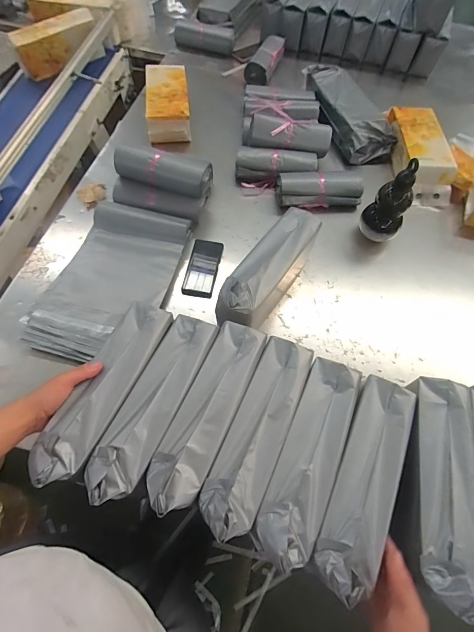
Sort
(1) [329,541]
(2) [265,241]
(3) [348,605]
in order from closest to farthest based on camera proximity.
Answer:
1. (3) [348,605]
2. (1) [329,541]
3. (2) [265,241]

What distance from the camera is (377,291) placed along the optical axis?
852mm

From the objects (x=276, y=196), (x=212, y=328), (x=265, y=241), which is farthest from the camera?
(x=276, y=196)

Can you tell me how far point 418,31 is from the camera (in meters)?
1.28

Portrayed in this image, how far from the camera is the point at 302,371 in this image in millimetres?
576

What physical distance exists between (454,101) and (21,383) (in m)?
1.83

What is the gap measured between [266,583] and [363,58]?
6.816 ft

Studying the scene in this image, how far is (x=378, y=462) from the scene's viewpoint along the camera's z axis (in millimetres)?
514

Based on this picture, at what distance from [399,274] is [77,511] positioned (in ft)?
4.41

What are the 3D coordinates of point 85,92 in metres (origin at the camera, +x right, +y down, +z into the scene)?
(-0.552, -0.813, 1.210)

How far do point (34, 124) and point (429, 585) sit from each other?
1.49 metres

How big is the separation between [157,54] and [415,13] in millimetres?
1020

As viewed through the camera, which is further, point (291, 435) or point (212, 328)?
point (212, 328)

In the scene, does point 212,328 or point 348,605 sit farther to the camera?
point 212,328

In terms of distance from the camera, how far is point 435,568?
17.85 inches

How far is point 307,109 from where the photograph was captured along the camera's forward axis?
107.3cm

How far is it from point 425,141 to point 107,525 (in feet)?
5.49

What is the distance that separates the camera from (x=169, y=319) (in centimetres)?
62.5

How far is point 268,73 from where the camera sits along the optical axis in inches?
48.94

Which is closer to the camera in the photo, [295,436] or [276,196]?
[295,436]

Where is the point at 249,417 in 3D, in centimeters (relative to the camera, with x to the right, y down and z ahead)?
(2.1, 16.6, 54.5)

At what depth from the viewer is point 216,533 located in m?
0.44

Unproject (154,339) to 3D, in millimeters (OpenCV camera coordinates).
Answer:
(-149, 41, 597)
